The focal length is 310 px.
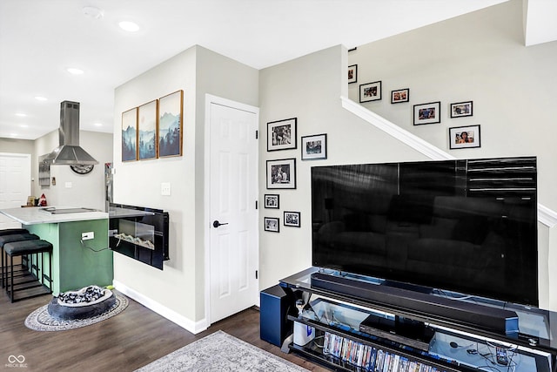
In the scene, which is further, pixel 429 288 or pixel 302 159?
pixel 302 159

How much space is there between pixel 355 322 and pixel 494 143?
207 cm

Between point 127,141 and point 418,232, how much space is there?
3302mm

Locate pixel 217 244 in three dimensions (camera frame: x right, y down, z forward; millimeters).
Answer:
(-596, 566, 2963)

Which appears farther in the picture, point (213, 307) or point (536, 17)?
point (213, 307)

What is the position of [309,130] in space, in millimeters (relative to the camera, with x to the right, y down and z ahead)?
(301, -542, 2971)

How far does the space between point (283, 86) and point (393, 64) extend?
4.35 ft

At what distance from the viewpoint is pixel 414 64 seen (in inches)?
130

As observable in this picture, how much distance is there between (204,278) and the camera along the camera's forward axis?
9.33ft

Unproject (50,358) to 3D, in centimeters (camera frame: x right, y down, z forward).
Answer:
(-174, 131, 232)

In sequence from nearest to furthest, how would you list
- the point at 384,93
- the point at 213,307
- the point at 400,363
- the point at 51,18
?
the point at 400,363, the point at 51,18, the point at 213,307, the point at 384,93

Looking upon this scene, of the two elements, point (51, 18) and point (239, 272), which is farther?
point (239, 272)

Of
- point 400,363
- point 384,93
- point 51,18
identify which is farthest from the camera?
point 384,93

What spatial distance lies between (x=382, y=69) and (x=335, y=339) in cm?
292

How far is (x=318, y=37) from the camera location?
8.77 feet

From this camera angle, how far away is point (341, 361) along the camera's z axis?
2090 millimetres

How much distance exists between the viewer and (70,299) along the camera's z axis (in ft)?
10.1

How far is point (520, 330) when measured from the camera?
5.09ft

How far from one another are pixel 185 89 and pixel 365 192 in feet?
6.29

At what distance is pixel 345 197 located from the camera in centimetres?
221

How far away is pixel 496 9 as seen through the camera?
277cm

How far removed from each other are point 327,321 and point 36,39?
3.37m

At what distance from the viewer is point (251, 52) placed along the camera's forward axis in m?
2.95
